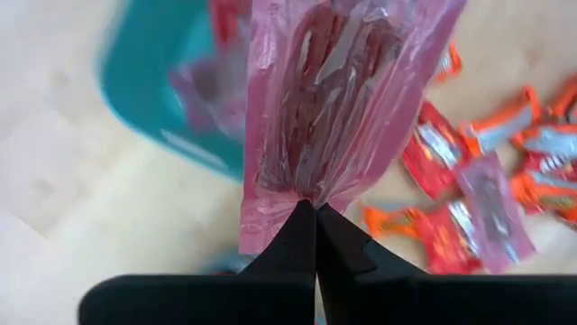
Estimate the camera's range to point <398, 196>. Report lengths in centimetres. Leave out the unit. 27.9
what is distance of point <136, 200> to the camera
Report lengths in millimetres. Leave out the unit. 260
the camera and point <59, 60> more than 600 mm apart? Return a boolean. false
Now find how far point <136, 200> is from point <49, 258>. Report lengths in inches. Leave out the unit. 3.7
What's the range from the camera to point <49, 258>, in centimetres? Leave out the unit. 25.8
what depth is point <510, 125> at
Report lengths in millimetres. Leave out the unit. 263
